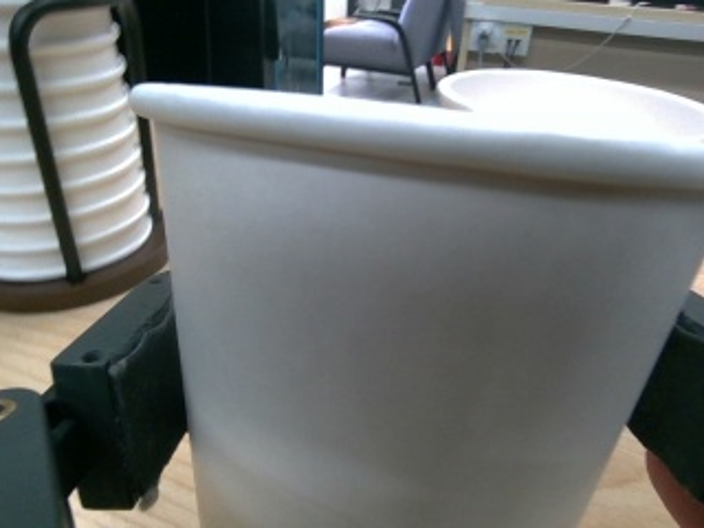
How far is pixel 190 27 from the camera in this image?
4.551 ft

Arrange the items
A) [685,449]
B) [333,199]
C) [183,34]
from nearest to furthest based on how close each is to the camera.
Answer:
[333,199]
[685,449]
[183,34]

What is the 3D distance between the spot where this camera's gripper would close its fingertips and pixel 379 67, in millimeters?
3375

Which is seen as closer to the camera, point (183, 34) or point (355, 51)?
point (183, 34)

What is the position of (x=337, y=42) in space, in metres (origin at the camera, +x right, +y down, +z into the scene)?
(-0.093, -1.459, 3.144)

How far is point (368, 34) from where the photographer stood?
3096 mm

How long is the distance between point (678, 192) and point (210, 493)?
0.249 feet

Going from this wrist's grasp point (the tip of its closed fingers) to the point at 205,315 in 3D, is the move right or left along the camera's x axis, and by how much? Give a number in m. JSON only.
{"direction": "left", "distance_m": 0.029}

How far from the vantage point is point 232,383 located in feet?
0.203

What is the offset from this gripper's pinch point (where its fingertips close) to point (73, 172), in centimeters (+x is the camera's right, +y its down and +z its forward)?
(-13.0, -4.6, 9.4)

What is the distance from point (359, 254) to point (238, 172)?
1.5 cm

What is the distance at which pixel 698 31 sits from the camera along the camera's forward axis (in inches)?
48.57

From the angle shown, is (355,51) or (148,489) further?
(355,51)

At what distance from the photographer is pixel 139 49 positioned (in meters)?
0.226

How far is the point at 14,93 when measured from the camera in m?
0.180

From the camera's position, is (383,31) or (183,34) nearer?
(183,34)

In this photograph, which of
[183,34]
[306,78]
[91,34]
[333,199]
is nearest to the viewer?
[333,199]

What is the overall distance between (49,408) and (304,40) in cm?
193.8

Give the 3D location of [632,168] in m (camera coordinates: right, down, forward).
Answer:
(0.025, -0.009, 0.043)

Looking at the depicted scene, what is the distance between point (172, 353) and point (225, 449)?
0.059 ft

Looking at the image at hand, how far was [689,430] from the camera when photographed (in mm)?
69

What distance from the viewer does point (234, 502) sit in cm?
7.2

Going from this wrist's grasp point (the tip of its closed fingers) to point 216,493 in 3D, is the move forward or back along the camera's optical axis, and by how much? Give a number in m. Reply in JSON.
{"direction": "back", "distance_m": 0.038}

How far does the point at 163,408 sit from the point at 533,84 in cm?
17.2

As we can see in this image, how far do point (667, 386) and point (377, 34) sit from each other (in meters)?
3.378

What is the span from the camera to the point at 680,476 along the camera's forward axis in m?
0.071

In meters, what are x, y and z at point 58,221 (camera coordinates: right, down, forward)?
(-0.125, -0.018, 0.205)
